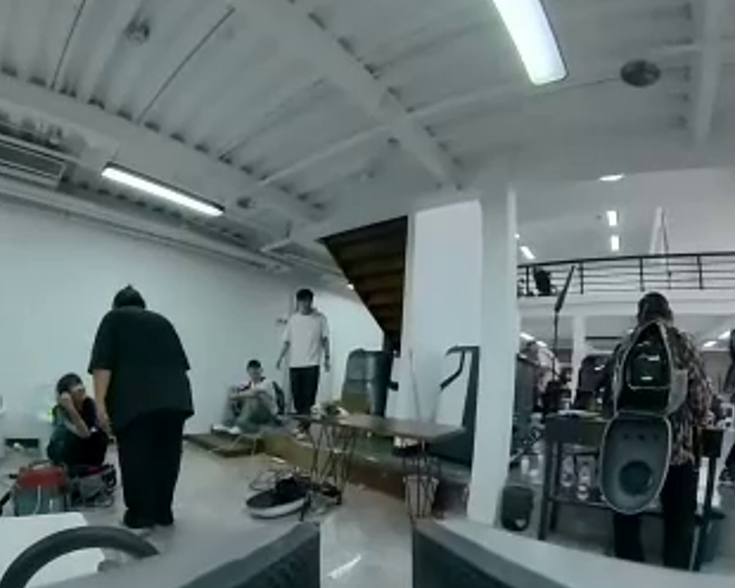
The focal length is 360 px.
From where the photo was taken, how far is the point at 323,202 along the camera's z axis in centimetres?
411.3

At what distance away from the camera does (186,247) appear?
453.8cm

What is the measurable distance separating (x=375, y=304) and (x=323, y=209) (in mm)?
1654

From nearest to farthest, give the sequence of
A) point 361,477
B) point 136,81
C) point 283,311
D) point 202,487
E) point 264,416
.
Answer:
point 136,81 < point 202,487 < point 361,477 < point 264,416 < point 283,311

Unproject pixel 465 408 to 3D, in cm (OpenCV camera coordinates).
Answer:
(89.3, 102.3, 303.6)

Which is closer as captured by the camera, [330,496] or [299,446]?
[330,496]

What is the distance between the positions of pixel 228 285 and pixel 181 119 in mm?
2696

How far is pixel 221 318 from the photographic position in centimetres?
483.8

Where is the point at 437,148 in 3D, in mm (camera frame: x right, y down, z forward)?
(574, -1225, 2917)

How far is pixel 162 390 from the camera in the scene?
176.1 centimetres

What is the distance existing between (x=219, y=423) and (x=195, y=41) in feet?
14.37

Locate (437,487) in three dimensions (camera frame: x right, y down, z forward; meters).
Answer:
(0.579, 1.569, 2.617)

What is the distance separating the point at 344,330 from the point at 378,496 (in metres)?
3.50

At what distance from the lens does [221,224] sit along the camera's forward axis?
4.67 meters

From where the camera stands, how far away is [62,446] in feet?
6.75

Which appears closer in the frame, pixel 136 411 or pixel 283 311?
pixel 136 411

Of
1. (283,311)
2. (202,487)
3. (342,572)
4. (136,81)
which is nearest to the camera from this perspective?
(342,572)

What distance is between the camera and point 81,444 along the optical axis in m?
2.14

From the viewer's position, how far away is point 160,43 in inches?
75.30

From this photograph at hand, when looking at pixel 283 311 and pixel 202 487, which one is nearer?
pixel 202 487

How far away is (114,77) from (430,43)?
214.8 cm

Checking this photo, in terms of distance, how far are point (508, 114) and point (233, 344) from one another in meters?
4.36

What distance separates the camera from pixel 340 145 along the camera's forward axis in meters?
2.68
